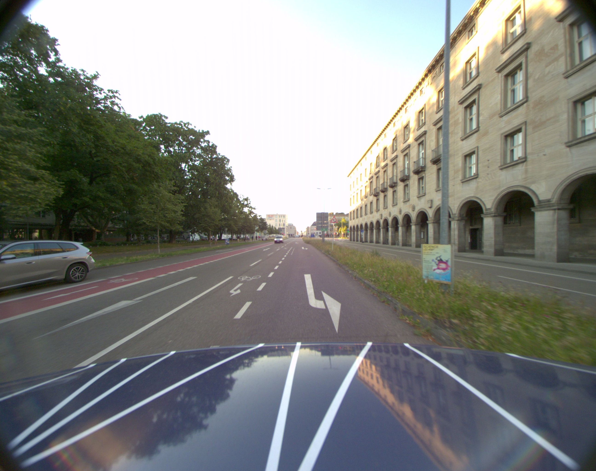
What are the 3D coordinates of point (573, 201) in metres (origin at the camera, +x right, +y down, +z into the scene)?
(18.15, -2.39, 13.88)

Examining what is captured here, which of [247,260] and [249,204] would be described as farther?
[249,204]

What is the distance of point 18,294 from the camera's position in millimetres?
6768

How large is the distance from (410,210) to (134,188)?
1184 inches

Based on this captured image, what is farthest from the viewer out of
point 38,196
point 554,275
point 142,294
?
point 554,275

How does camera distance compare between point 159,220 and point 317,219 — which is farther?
point 317,219

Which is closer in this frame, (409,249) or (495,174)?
(495,174)

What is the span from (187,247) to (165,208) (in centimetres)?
1377

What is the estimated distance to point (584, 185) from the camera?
43.7ft

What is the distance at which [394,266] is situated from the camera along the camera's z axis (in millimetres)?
8889

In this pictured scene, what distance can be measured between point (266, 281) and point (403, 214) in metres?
28.0

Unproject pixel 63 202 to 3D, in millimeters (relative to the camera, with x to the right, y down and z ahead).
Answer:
(-15676, -2337, 13921)

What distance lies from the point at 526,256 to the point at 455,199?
688cm

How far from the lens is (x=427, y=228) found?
97.0 feet

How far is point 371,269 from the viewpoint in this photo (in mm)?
7868

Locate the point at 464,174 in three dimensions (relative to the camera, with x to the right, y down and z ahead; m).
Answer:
(14.73, -5.66, 18.70)

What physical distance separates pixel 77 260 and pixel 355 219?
54475 mm

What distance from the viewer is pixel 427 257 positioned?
5.09m

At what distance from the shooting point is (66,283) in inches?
293

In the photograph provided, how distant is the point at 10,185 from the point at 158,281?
660 cm

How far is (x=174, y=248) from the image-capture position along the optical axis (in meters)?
27.5

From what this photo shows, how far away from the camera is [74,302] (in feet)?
18.8

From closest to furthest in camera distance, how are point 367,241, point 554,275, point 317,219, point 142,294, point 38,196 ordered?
point 142,294, point 38,196, point 554,275, point 317,219, point 367,241
